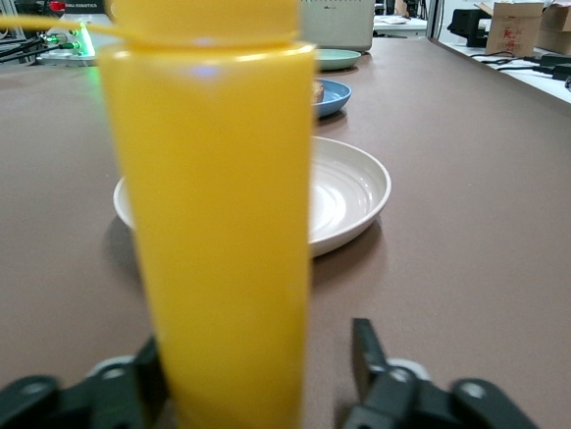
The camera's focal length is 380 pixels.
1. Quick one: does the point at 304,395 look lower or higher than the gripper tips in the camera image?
lower
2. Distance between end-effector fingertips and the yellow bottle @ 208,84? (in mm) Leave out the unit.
129
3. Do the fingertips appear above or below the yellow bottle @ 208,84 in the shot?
below
